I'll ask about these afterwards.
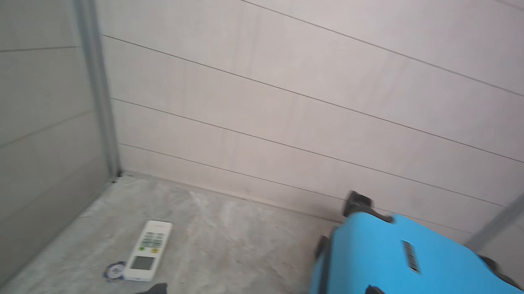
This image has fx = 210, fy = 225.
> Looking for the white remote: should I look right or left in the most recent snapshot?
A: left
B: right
A
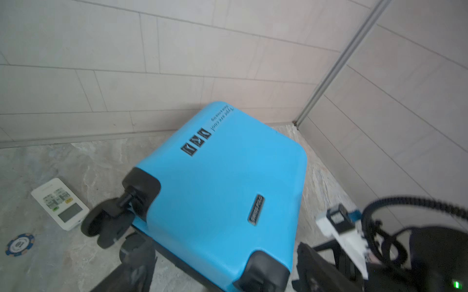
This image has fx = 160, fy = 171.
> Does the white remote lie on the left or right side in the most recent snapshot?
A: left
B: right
A
